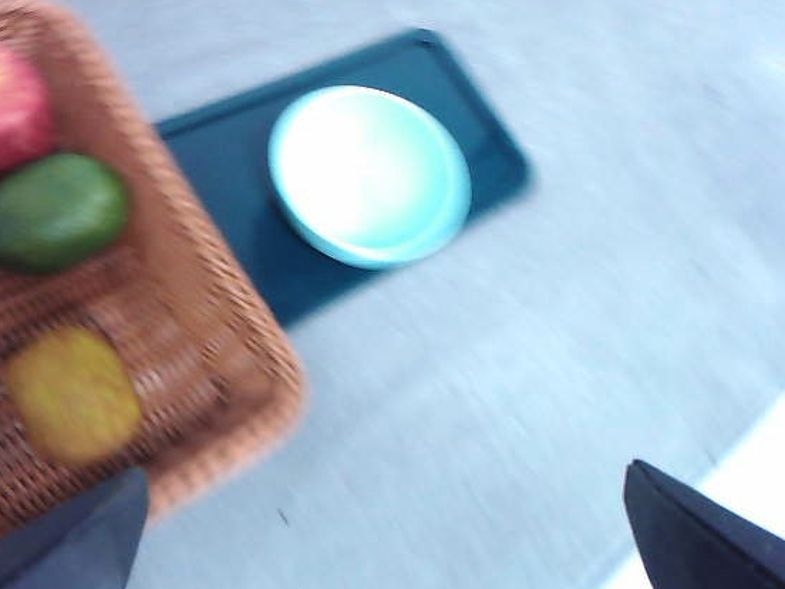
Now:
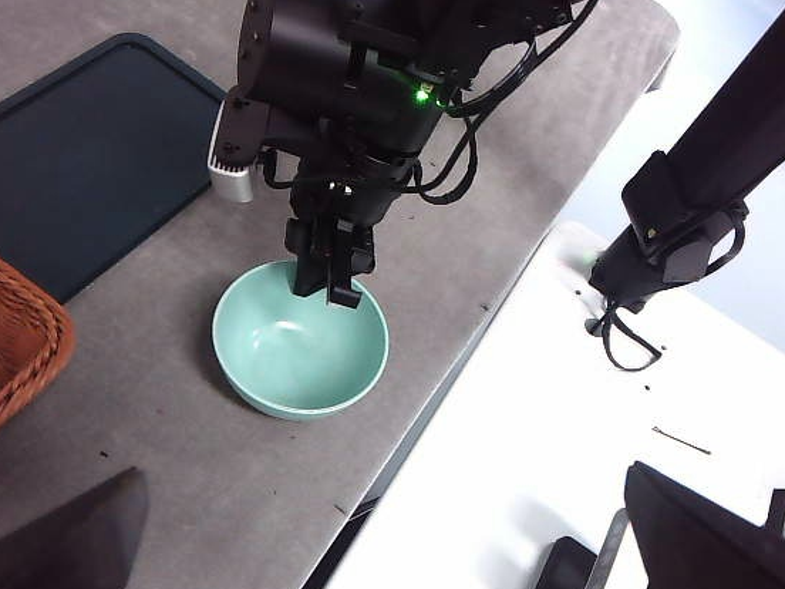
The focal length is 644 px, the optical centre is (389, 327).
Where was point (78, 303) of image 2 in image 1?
[298, 334]
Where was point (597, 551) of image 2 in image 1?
out of view
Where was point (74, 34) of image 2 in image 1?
[362, 14]
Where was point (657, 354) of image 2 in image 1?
out of view
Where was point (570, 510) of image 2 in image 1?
out of view
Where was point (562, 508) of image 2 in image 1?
out of view
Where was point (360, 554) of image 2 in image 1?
out of view
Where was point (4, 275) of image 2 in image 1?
[252, 311]
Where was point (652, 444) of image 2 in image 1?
out of view
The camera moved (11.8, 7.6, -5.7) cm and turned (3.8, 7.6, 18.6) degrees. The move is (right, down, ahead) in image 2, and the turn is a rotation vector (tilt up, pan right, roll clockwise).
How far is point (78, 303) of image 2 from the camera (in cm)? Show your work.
Match in image 1: (298, 334)
Lens distortion: small
With the camera's turn undone = (298, 334) rotated by (-3.8, -7.6, -18.6) degrees = (224, 421)
Shift in x = 224 - 78 = 146 px
Pixels from centre = 224 - 389 = -165 px
Depth = (focal length * move right - pixels from centre * move ahead) / shift = (644 * 11.8 - (-165) * (-5.7)) / 146 = (7599.2 - 940.5) / 146 = 6658.7 / 146 = 45.6 cm
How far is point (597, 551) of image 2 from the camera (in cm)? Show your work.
Match in image 1: out of view, so can't triangulate
Depth by eye ≈ 48.1 cm
